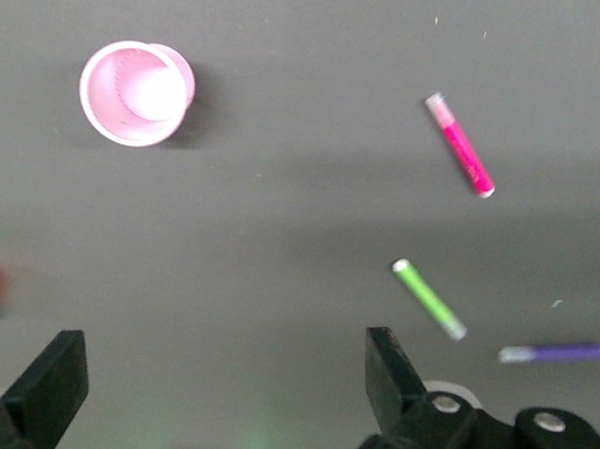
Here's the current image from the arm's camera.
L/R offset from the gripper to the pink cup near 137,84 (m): left by 0.12
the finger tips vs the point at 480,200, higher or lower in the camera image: lower
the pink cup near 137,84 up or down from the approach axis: up
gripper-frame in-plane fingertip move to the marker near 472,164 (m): right by 0.25; up by 0.05
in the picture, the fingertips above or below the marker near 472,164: below
